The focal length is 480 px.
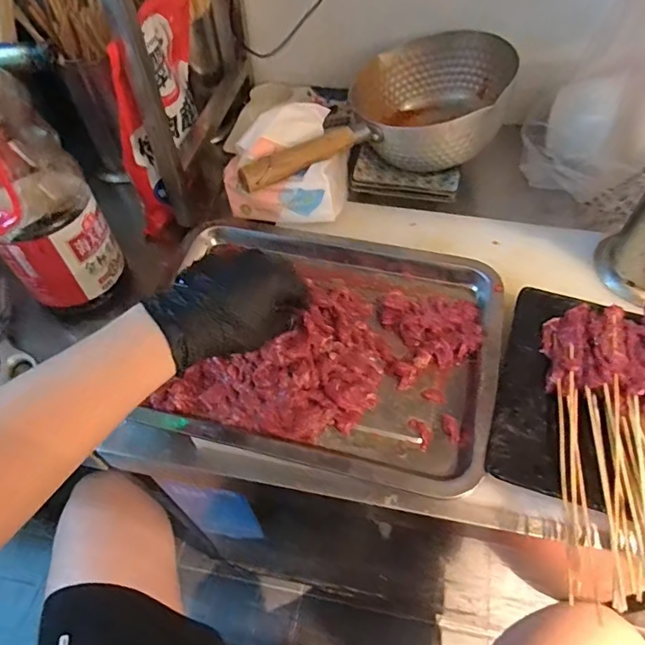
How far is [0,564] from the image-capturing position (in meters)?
1.043

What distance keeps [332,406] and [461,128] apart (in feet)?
1.123

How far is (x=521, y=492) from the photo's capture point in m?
0.401

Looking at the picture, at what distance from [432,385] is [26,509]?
1.129 feet

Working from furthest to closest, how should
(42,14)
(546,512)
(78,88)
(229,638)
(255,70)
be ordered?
(229,638)
(255,70)
(78,88)
(42,14)
(546,512)

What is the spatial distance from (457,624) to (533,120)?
37.76 inches

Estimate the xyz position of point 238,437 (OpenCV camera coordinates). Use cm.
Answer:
(-7.2, 9.9, 41.0)

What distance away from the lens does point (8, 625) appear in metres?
1.011

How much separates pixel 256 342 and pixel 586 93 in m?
0.518

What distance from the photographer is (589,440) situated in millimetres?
399

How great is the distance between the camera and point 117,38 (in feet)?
1.467

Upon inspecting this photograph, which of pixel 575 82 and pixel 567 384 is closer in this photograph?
pixel 567 384

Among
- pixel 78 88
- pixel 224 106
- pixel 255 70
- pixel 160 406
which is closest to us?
pixel 160 406

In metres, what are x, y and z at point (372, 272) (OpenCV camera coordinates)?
(0.056, -0.055, 0.542)

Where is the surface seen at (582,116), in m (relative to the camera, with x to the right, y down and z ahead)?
(0.313, -0.247, 0.599)

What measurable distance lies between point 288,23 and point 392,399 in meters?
0.513

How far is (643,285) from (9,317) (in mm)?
681

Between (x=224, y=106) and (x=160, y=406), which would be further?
(x=224, y=106)

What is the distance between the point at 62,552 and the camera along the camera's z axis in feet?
1.998

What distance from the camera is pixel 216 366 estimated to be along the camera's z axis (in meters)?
0.461

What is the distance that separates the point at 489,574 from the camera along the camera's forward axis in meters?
1.027

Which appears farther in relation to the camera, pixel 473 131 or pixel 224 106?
pixel 224 106

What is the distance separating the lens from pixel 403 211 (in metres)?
0.608
